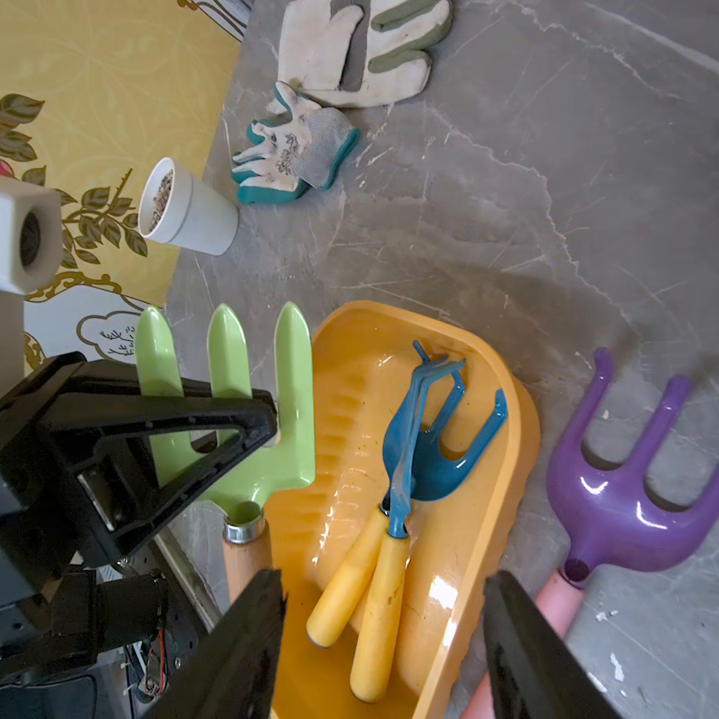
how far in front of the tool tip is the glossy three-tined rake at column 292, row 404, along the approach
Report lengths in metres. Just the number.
0.101
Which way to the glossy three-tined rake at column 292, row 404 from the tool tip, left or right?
left
